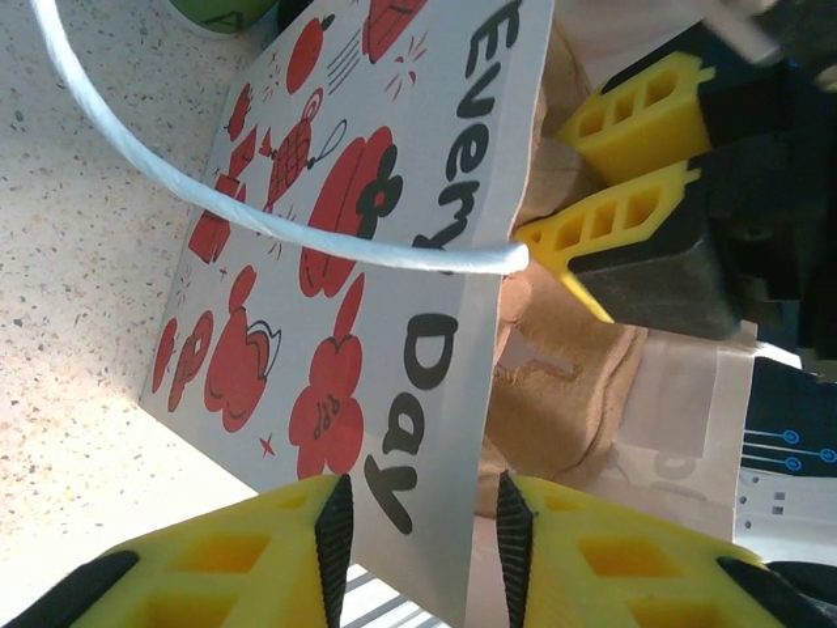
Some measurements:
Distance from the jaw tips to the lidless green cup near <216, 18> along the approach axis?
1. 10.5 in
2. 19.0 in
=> 1.
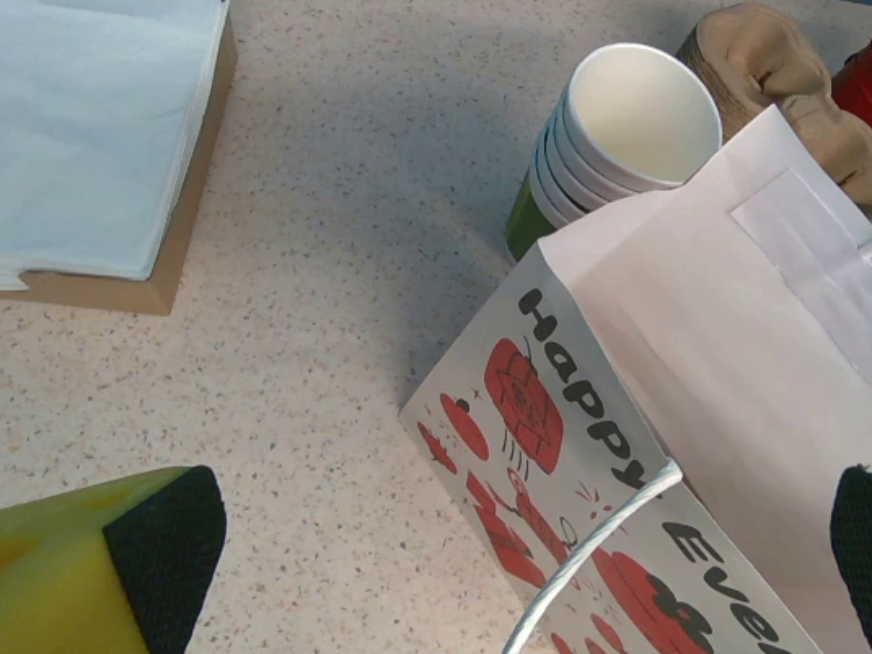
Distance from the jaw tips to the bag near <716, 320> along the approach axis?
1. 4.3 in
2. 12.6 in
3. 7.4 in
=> 3.
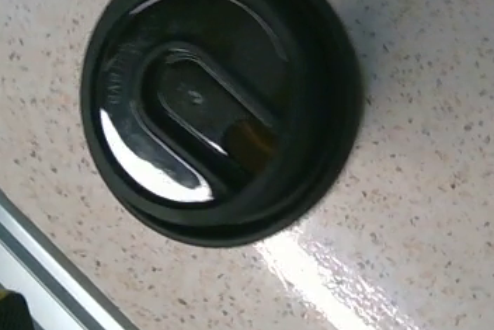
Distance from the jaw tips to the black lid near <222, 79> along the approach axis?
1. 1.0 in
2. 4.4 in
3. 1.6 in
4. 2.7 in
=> 4.
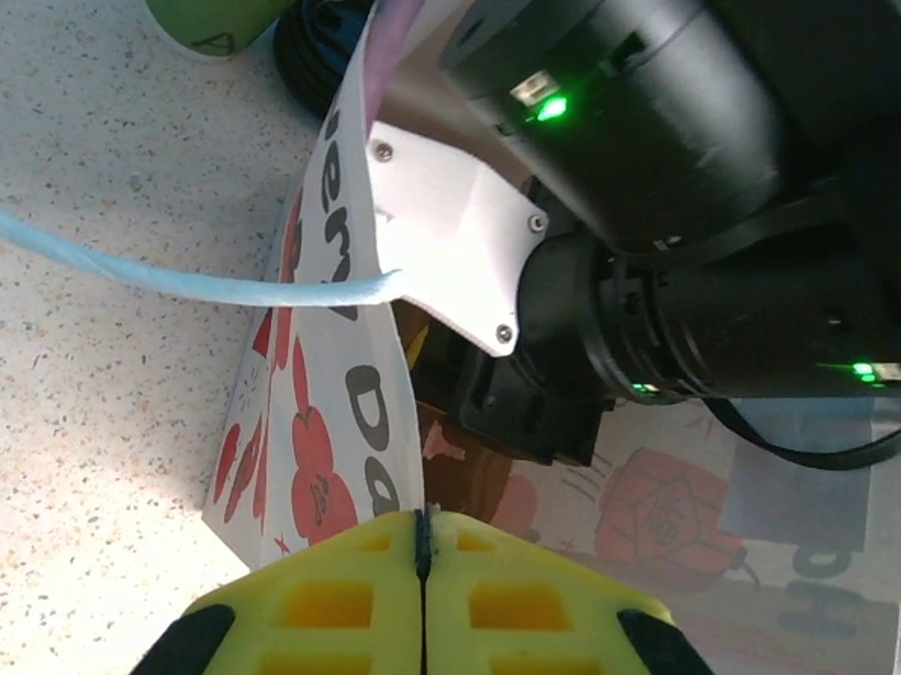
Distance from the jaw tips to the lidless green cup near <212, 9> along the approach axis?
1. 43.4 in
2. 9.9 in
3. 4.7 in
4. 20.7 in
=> 2.
